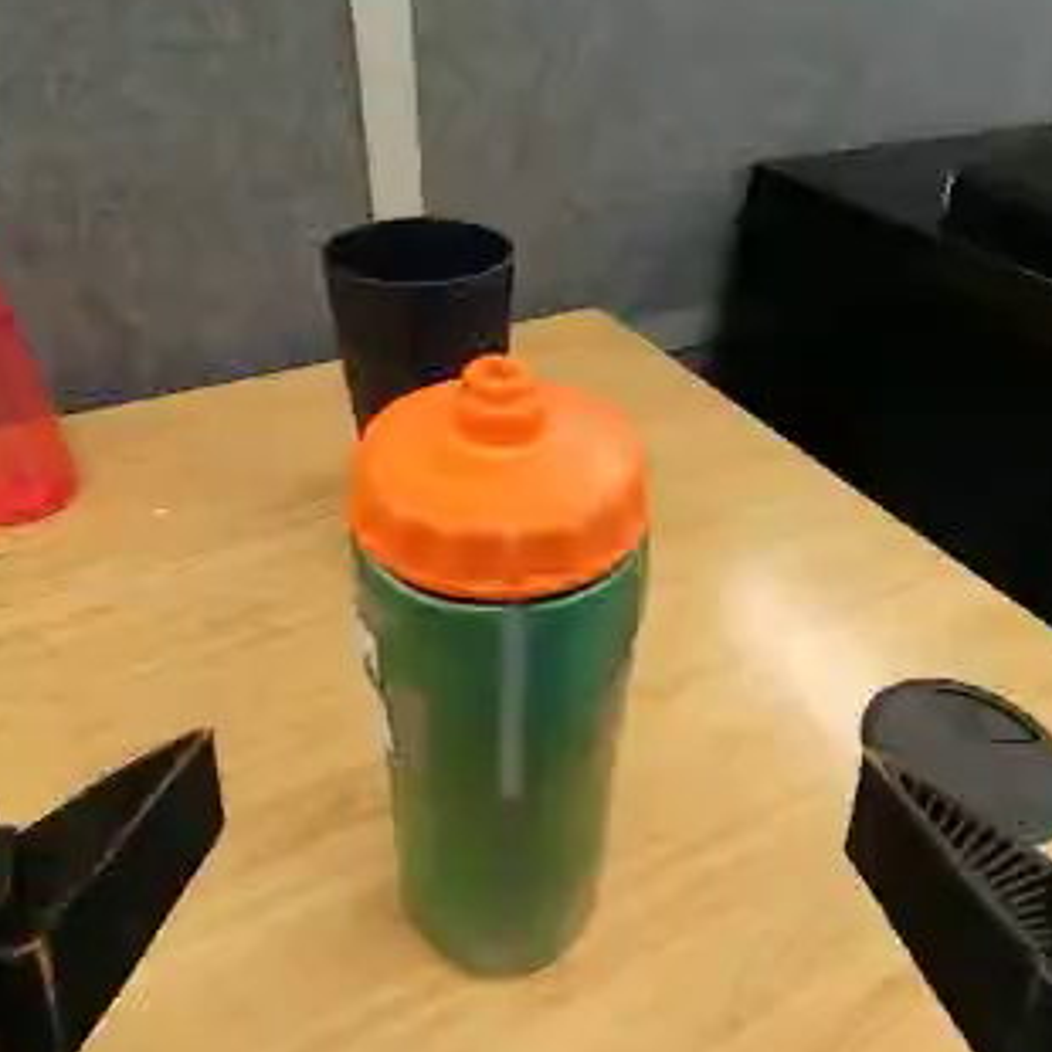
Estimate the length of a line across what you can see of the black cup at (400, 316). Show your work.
True size ~ 8.1 cm
Opposite edges: (333, 329), (510, 297)
Size in pixels = sqrt((510 - 333)**2 + (329 - 297)**2) = 180 px
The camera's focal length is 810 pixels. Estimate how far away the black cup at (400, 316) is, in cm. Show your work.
Distance = focal length * true size / size in pixels = 810 * 8.1 / 180 = 36.5 cm
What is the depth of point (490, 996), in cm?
28.7
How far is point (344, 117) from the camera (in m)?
0.567
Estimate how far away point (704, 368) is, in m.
0.886
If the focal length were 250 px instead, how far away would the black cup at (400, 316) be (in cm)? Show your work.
Distance = focal length * true size / size in pixels = 250 * 8.1 / 180 = 11.2 cm
